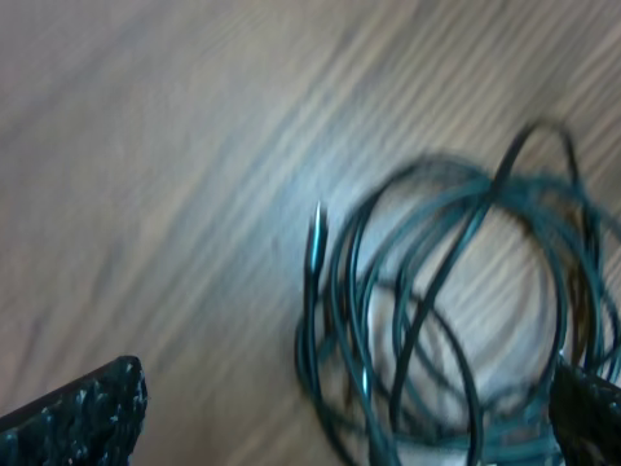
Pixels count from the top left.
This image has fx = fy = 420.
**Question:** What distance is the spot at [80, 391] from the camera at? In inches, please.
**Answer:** 3in

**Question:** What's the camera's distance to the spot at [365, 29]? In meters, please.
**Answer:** 0.25m

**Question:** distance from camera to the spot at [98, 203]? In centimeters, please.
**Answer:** 23cm

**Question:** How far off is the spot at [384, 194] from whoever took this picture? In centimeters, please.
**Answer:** 23cm

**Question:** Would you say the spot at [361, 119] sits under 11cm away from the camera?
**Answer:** No

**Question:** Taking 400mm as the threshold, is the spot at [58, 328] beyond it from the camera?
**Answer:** No

